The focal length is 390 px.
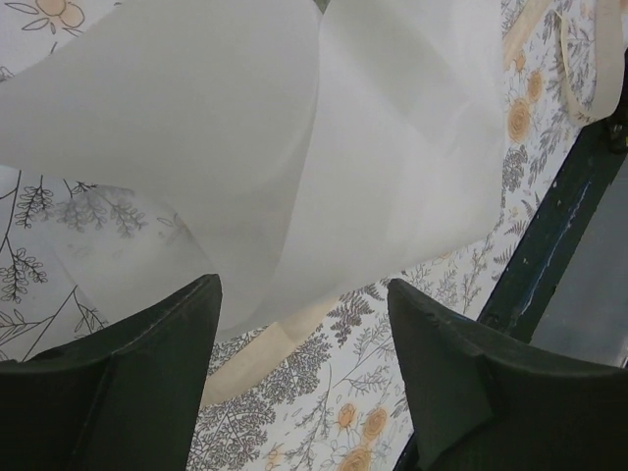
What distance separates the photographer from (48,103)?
155mm

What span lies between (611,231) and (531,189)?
0.28m

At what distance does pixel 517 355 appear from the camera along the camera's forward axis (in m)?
0.07

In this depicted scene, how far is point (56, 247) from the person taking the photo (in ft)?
0.57

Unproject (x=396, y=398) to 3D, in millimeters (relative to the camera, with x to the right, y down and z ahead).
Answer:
(81, 143, 342)

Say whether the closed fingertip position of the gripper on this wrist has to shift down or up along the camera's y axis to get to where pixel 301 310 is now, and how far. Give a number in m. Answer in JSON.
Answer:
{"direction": "down", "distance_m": 0.031}

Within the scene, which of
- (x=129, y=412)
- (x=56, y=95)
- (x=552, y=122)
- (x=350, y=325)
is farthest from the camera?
(x=552, y=122)

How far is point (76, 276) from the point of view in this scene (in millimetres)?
181

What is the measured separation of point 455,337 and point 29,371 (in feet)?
0.26

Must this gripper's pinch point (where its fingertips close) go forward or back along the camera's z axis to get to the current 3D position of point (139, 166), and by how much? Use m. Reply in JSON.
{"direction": "forward", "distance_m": 0.037}

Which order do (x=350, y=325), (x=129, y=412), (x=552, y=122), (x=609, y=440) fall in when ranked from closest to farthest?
(x=609, y=440)
(x=129, y=412)
(x=350, y=325)
(x=552, y=122)

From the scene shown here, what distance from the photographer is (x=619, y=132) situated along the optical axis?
1.648 ft

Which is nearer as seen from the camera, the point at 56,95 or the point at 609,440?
the point at 609,440

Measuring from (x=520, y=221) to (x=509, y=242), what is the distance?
0.03 metres

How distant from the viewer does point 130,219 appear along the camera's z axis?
0.626 feet

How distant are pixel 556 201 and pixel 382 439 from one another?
34.0cm

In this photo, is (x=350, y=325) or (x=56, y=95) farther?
(x=350, y=325)

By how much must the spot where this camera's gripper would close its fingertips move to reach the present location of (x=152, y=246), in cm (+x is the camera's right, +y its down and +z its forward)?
(-7.8, -1.4, 5.0)

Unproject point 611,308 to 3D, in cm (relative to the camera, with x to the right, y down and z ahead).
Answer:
(51.9, 11.8, 64.6)

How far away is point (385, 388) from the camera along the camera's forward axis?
33.0cm

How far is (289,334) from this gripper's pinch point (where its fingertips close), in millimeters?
120

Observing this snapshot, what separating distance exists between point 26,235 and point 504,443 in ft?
0.63

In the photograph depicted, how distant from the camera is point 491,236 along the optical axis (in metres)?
0.38

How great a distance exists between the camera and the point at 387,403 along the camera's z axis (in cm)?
33.5

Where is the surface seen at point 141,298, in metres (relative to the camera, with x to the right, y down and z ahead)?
(-0.086, 0.031, 0.200)

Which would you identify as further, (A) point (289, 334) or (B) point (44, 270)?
(A) point (289, 334)

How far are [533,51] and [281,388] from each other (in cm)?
38.4
